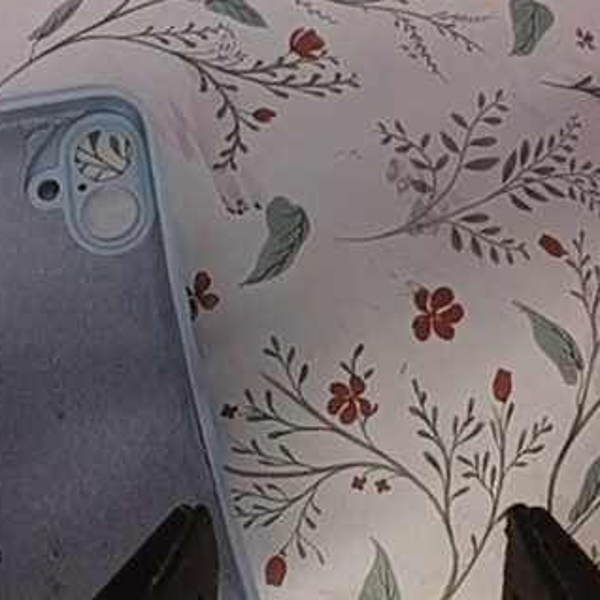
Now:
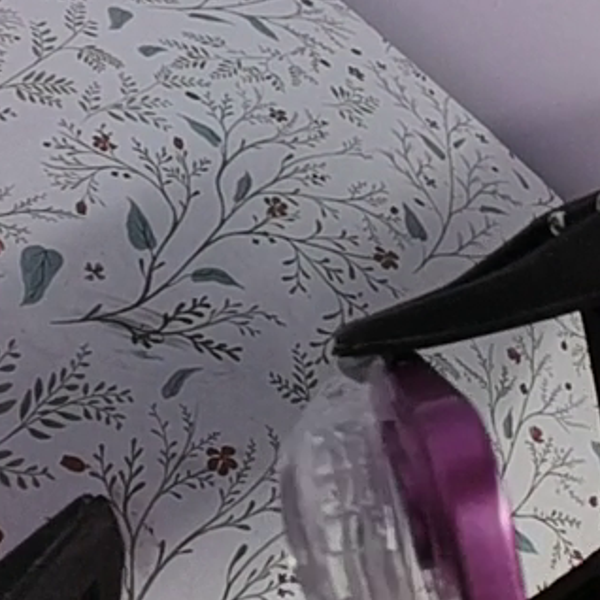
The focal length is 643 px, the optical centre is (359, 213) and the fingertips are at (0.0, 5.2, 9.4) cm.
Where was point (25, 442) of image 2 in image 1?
[504, 209]
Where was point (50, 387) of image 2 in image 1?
[536, 153]
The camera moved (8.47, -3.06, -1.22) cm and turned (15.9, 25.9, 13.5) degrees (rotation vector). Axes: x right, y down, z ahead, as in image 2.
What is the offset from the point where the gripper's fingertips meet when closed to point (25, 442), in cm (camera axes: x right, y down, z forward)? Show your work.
Match in image 1: (504, 209)
Lens distortion: too large to triangulate
Depth by eye ≈ 20.7 cm
Right of the camera ≈ -12.4 cm
Down from the camera ≈ 8.5 cm
Offset = (right, down, depth) - fingertips = (-12.4, 8.5, 20.7) - (0.0, 5.2, 9.4) = (-12.4, 3.3, 11.3) cm
Would closing now pinch that exact spot? no
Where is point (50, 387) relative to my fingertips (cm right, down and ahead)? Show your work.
Match in image 1: (536, 153)
Lens distortion: too large to triangulate
Depth by eye ≈ 22.8 cm
Right of the camera ≈ -12.2 cm
Down from the camera ≈ 6.9 cm
Offset = (right, down, depth) - fingertips = (-12.2, 6.9, 22.8) - (0.0, 5.2, 9.4) = (-12.2, 1.7, 13.4) cm
Would closing now pinch that exact spot? no
